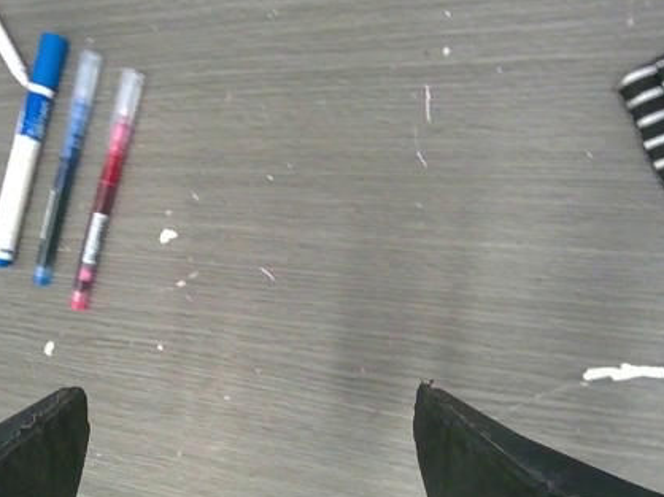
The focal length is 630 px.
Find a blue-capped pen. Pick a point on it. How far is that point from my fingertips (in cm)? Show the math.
Where the fingertips would meet: at (244, 396), depth ≈ 14.9 cm
Blue-capped pen: at (91, 61), depth ≈ 36.3 cm
Ahead = object depth - fingertip depth = 36.3 - 14.9 = 21.4 cm
Right of the fingertips ≈ -9.3 cm
Down from the fingertips ≈ -17.0 cm
Total distance = sqrt(ahead^2 + right^2 + down^2) = sqrt(21.4^2 + (-9.3)^2 + (-17.0)^2) = 28.9 cm
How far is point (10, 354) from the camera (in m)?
0.397
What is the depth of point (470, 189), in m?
0.289
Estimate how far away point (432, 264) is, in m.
0.296
